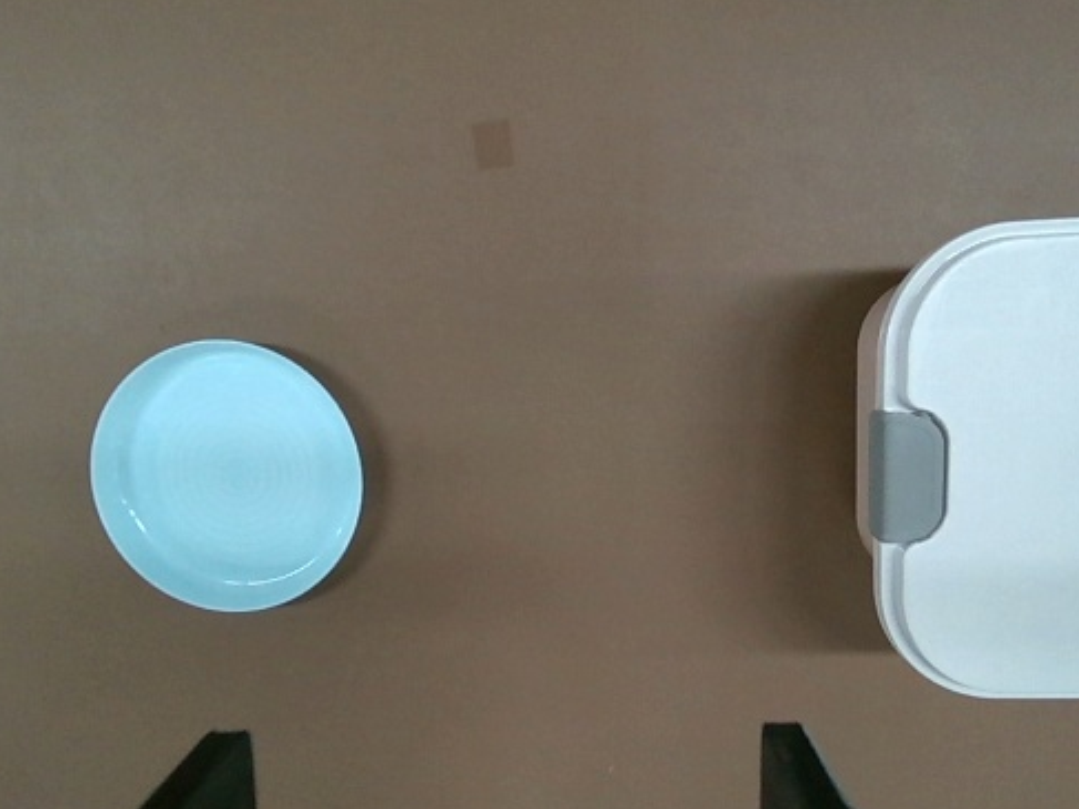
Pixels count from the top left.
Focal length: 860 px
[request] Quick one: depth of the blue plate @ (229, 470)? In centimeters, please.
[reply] 58.6
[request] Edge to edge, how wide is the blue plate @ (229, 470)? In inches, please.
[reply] 7.4
